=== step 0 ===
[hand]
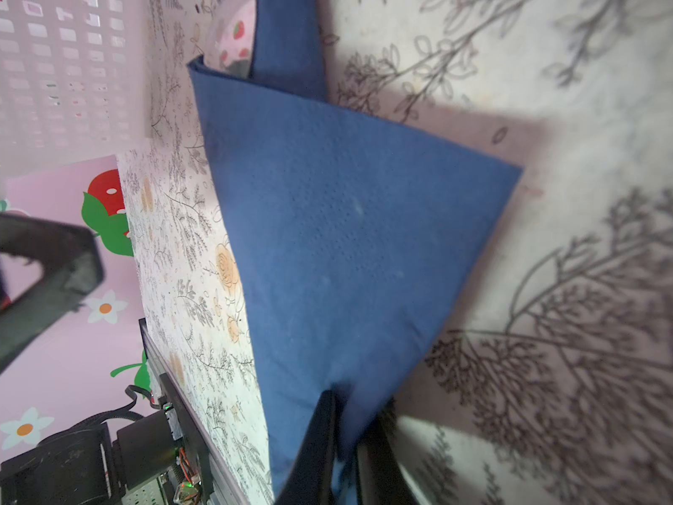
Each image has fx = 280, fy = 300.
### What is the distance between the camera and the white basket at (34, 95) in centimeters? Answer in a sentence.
From the look of it, the white basket at (34, 95) is 19 cm from the camera.

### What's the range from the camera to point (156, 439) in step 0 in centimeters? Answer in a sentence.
The estimated depth of point (156, 439) in step 0 from the camera is 35 cm.

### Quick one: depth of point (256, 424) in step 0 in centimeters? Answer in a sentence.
The distance from the camera to point (256, 424) in step 0 is 18 cm.

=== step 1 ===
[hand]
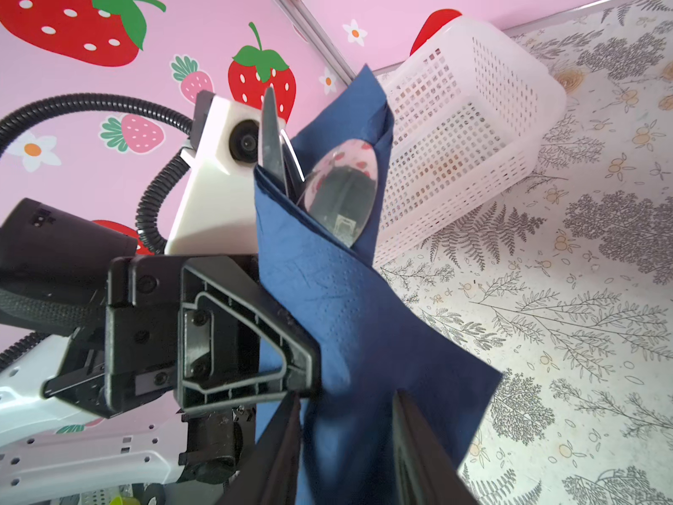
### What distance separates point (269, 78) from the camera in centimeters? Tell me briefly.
In camera coordinates, point (269, 78) has a depth of 67 cm.

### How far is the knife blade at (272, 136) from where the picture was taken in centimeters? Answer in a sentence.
In camera coordinates, the knife blade at (272, 136) has a depth of 11 cm.

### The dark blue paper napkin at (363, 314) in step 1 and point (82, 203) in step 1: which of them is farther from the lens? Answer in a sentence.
Checking the dark blue paper napkin at (363, 314) in step 1 against point (82, 203) in step 1, the farther from the camera turns out to be point (82, 203) in step 1.

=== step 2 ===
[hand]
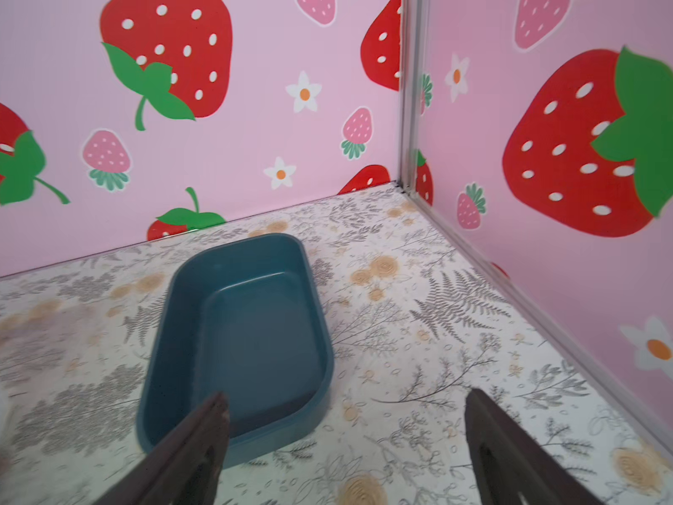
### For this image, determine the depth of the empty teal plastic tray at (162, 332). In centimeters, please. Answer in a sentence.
In this image, the depth of the empty teal plastic tray at (162, 332) is roughly 29 cm.

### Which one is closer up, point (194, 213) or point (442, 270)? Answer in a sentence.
Checking point (194, 213) against point (442, 270), the one with less depth is point (442, 270).

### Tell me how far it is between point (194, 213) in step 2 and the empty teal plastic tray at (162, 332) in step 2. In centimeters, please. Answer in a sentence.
distance from point (194, 213) in step 2 to the empty teal plastic tray at (162, 332) in step 2 is roughly 34 cm

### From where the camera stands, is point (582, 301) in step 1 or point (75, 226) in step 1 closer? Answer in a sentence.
Comparing point (582, 301) in step 1 and point (75, 226) in step 1, the smaller distance from the camera belongs to point (75, 226) in step 1.

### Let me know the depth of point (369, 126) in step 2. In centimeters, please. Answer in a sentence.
From the look of it, point (369, 126) in step 2 is 58 cm from the camera.

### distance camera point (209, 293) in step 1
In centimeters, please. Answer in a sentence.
The camera is separated from point (209, 293) in step 1 by 12 cm.

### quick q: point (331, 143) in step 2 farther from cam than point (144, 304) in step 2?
yes

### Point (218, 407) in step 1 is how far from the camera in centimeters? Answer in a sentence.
Seen from the camera, point (218, 407) in step 1 lies at a depth of 12 cm.

